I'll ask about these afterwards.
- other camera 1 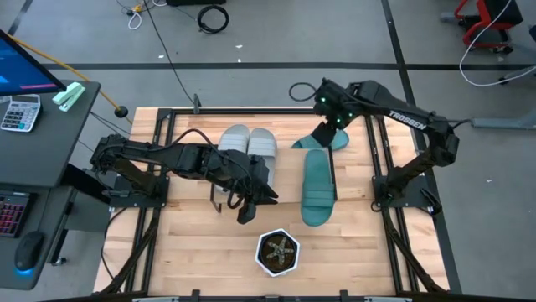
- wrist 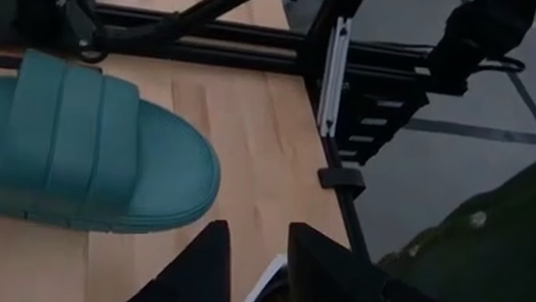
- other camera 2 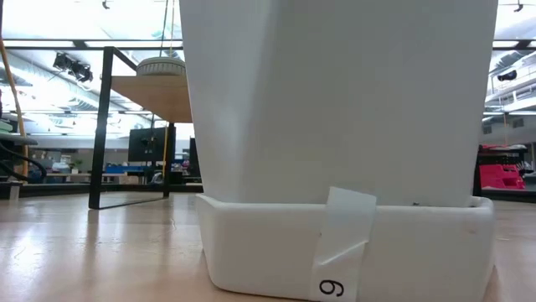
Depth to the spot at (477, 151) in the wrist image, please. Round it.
about 215 centimetres
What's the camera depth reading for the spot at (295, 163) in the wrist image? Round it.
about 57 centimetres
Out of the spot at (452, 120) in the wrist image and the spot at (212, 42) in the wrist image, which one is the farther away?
the spot at (452, 120) in the wrist image
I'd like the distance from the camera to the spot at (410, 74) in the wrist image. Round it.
about 71 centimetres
